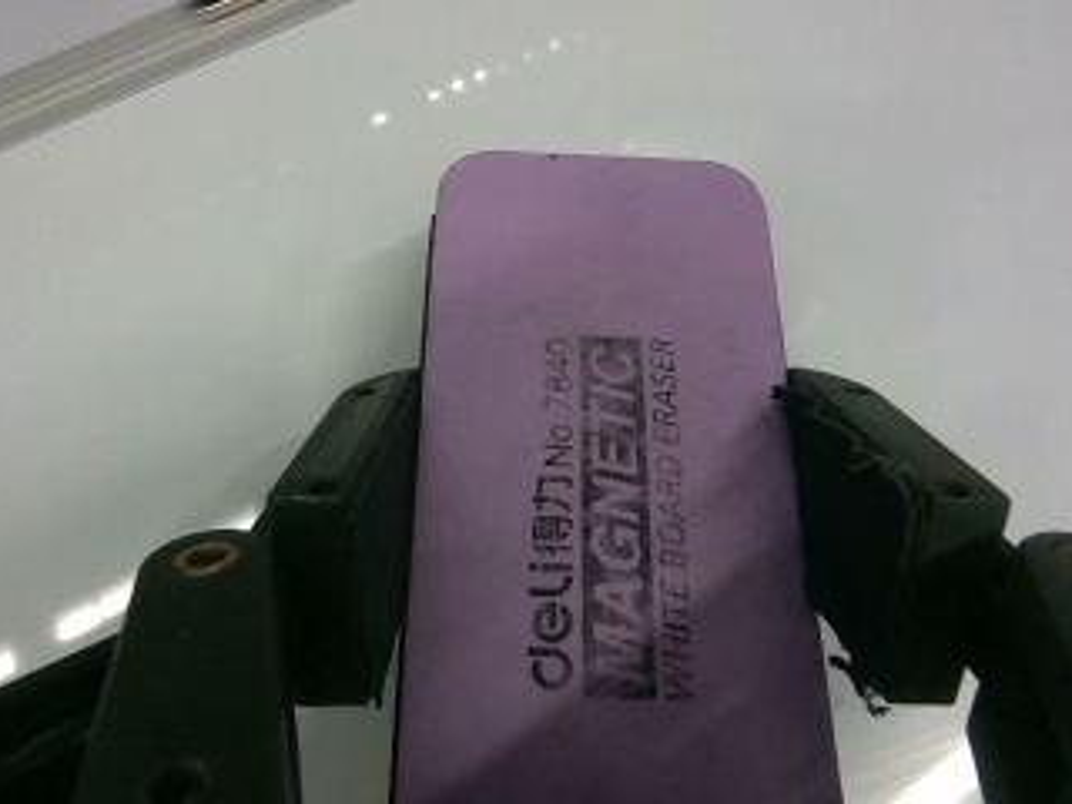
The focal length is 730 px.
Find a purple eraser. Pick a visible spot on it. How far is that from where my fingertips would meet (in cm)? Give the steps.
Where the fingertips would meet: pixel (594, 451), depth ≈ 11.4 cm
Purple eraser: pixel (614, 681), depth ≈ 7.8 cm
Ahead = object depth - fingertip depth = 7.8 - 11.4 = -3.6 cm
Right of the fingertips ≈ -0.1 cm
Down from the fingertips ≈ 2.3 cm
Distance = sqrt(ahead^2 + right^2 + down^2) = sqrt((-3.6)^2 + (-0.1)^2 + 2.3^2) = 4.3 cm
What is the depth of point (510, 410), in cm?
8.9
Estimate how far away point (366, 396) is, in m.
0.088
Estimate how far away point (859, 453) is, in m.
0.074
